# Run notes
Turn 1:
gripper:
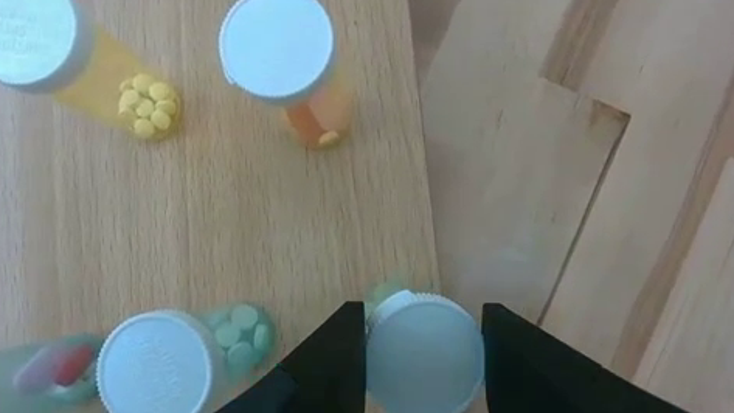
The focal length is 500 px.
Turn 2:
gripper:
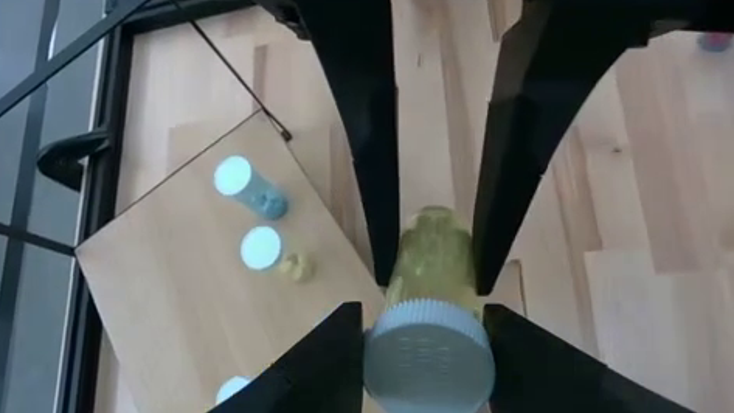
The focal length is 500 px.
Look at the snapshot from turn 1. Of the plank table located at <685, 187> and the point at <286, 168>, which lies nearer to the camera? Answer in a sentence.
Of the two, the plank table located at <685, 187> and the point at <286, 168>, the one nearest the camera is the point at <286, 168>.
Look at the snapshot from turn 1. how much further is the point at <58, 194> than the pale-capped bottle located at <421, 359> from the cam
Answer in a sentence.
Behind the pale-capped bottle located at <421, 359>, at a greater camera distance, sits the point at <58, 194>, by 7.7 centimetres.
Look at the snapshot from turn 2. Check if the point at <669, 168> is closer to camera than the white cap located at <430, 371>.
No.
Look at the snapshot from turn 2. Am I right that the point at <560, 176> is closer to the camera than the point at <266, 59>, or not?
Yes.
